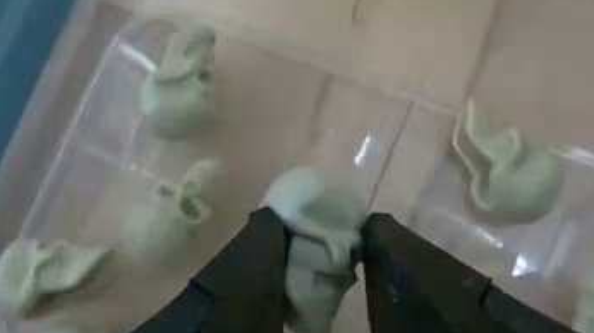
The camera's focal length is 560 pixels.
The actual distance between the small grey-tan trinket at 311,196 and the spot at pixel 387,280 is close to 2.5 cm.
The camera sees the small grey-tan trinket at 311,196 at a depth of 10.9 cm.
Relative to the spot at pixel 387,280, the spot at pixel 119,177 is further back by 7.7 cm.
